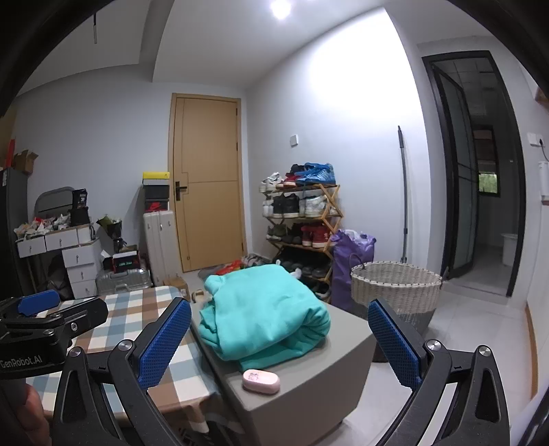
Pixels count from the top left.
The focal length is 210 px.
small pink case pixel: (261, 380)
the teal garment depth estimate: 0.4 m
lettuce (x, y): not visible
pixel of the woven basket: (395, 288)
